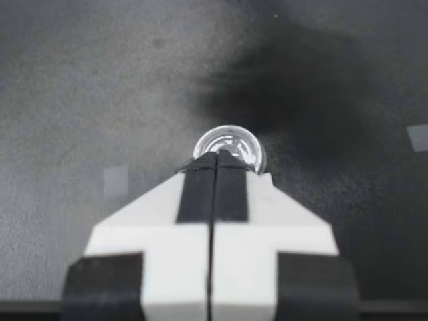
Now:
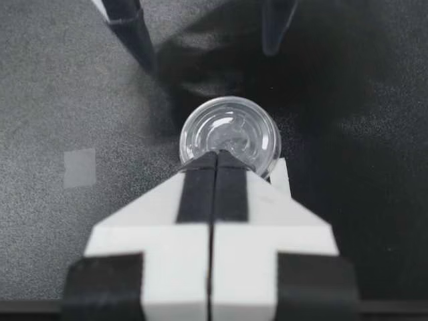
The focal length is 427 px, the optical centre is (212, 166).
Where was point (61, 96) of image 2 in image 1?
[101, 127]
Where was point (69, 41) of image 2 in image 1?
[108, 86]
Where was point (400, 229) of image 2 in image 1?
[358, 226]
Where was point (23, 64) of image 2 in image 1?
[72, 103]
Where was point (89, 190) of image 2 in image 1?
[122, 198]
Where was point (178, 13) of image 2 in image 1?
[193, 66]
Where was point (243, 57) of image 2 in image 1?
[241, 100]
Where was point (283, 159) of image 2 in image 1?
[270, 174]
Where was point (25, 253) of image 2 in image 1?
[70, 245]
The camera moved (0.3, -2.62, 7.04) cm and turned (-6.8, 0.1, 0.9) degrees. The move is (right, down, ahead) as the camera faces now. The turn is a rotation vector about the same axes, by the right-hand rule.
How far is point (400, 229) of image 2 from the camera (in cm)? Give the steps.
In image 1: (358, 226)
Lens distortion: small
Corrected for the turn = (358, 226) rotated by (6.8, -0.1, -0.9) degrees = (356, 173)
Disparity in y = 173 - 229 = -56 px
Pixels from centre = 173 - 166 = 7 px
Depth = (focal length · move down - pixels from centre · move ahead) / disparity = (427 · (-2.62) - 7 · 7.04) / (-56) = (-1118.74 - 49.28) / (-56) = -1168.02 / (-56) = 20.9 cm
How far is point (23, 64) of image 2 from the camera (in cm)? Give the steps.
In image 1: (72, 103)
Lens distortion: small
Corrected for the turn = (72, 103) rotated by (6.8, -0.1, -0.9) degrees = (66, 52)
Disparity in x = 66 - 23 = 43 px
Pixels from centre = 66 - 212 = -146 px
Depth = (focal length · move right - pixels from centre · move ahead) / disparity = (427 · 0.3 - (-146) · 7.04) / 43 = (128.1 - (-1027.84)) / 43 = 1155.94 / 43 = 26.9 cm
